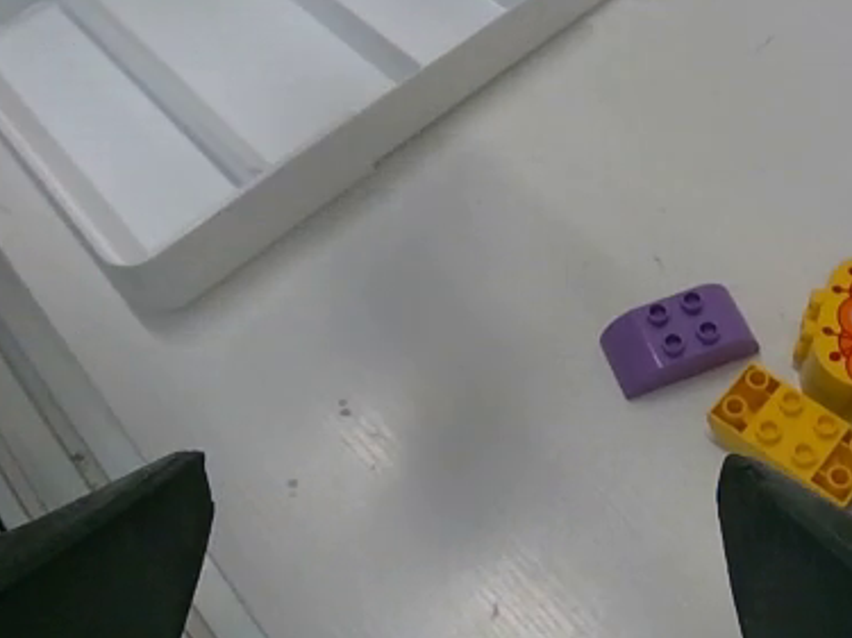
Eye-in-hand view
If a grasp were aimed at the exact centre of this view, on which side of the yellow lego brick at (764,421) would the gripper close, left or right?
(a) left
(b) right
a
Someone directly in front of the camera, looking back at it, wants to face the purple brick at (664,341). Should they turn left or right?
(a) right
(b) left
b
